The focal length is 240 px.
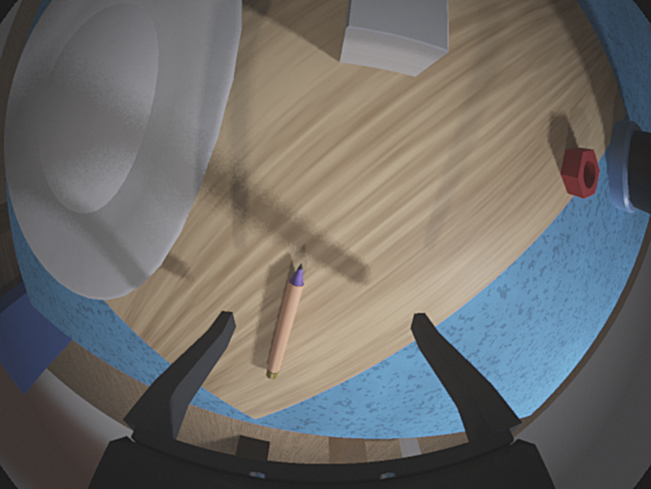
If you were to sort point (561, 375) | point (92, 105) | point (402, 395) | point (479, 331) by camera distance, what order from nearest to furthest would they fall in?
1. point (92, 105)
2. point (479, 331)
3. point (402, 395)
4. point (561, 375)

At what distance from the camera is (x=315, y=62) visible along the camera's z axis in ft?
0.303

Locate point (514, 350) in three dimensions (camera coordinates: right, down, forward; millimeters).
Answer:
(176, 99, 165)

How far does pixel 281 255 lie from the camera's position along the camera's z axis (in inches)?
5.01

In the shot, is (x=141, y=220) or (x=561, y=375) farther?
(x=561, y=375)

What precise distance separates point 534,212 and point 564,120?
7.3 cm

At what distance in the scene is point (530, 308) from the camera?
147 mm

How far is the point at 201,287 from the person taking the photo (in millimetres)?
135

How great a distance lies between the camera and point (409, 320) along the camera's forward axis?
0.144 m

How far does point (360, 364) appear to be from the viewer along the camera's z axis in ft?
0.519

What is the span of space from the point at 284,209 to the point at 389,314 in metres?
0.087

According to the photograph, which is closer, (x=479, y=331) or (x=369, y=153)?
(x=369, y=153)

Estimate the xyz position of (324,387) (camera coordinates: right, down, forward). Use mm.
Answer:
(0, 111, 168)

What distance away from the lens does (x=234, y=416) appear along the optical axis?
0.192 m

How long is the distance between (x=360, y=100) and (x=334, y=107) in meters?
0.013

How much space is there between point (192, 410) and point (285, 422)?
240.6 cm

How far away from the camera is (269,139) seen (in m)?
0.106

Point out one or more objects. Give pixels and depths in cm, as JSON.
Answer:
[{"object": "plate", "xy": [117, 133], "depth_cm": 9.5}, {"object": "block", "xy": [396, 34], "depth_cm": 5.8}, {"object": "pen", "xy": [285, 322], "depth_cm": 13.3}, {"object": "nut", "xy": [576, 171], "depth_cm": 9.3}]
